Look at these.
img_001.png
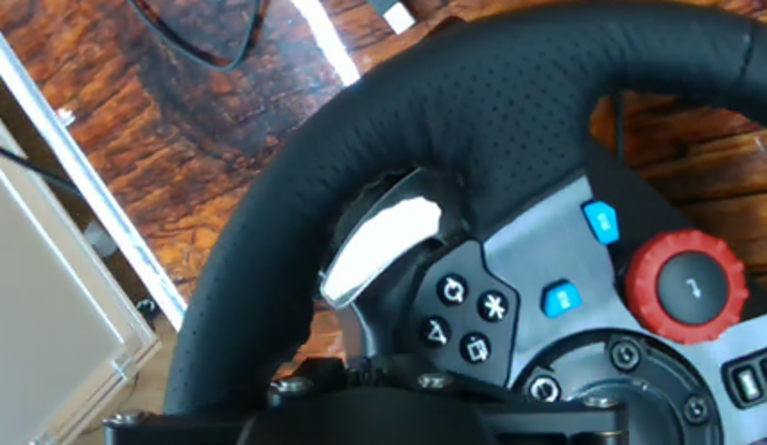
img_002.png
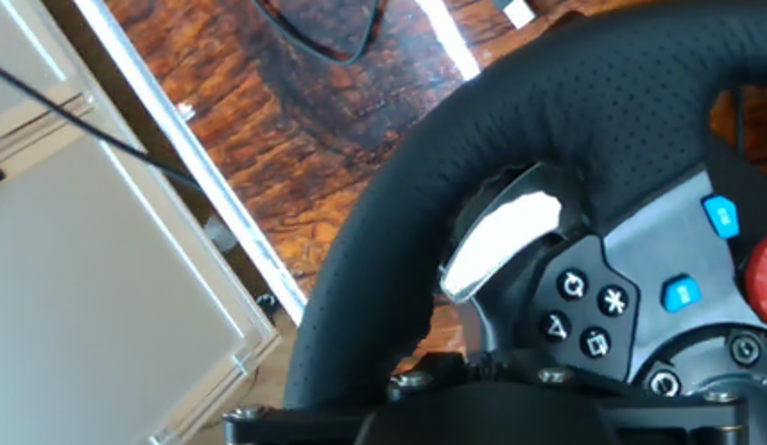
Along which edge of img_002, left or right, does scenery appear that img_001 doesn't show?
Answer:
left
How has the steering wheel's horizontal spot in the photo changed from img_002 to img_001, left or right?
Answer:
left
